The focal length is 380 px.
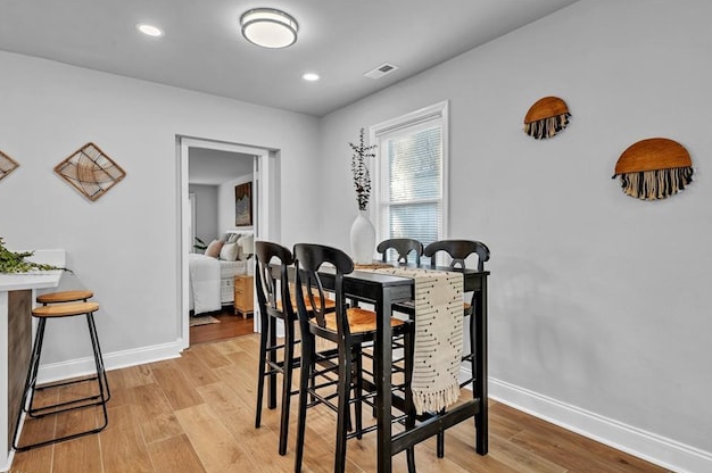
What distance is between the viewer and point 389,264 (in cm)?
260

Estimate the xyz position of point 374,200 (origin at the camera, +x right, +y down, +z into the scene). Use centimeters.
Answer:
(19, -37, 385)

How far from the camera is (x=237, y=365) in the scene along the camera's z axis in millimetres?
3373

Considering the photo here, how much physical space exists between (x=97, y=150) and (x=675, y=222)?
164 inches

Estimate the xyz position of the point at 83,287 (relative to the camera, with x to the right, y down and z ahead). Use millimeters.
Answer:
(-2331, 434, 3204)

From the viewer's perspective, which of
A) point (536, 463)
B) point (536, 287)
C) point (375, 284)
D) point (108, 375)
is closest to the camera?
point (375, 284)

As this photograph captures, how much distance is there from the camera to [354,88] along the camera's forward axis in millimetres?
3689

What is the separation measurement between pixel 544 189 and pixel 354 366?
65.5 inches

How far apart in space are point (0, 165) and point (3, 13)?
112 centimetres

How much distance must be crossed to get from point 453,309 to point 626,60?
1703 millimetres

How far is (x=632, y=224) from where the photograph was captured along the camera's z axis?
2.09 m

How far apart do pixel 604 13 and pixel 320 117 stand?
10.2 feet

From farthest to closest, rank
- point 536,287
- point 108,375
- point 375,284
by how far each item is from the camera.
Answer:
point 108,375
point 536,287
point 375,284

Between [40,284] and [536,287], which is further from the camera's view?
[536,287]

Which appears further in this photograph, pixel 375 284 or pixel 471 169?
pixel 471 169

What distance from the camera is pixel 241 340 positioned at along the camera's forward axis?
412 cm

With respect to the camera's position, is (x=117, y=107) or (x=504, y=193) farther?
(x=117, y=107)

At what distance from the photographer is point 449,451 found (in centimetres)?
209

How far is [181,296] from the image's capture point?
151 inches

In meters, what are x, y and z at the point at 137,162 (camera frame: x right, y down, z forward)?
(-2.01, -0.69, 3.46)

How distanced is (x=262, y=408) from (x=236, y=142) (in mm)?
2736

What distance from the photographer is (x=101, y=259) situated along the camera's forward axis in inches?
129

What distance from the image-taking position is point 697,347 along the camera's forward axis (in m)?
1.88
